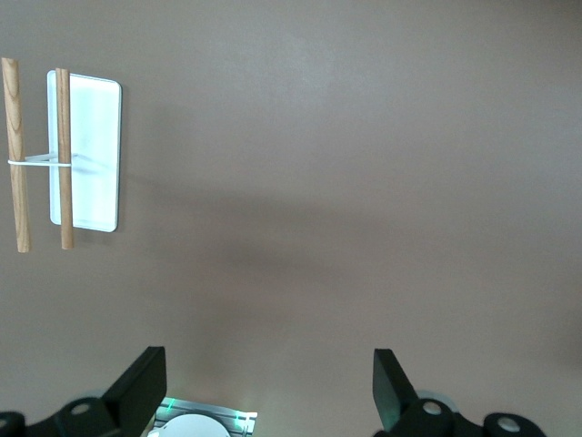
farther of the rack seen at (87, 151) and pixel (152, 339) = pixel (152, 339)
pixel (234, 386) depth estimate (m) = 0.683
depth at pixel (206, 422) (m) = 0.681
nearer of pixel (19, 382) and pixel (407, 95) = pixel (407, 95)
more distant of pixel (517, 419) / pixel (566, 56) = pixel (566, 56)
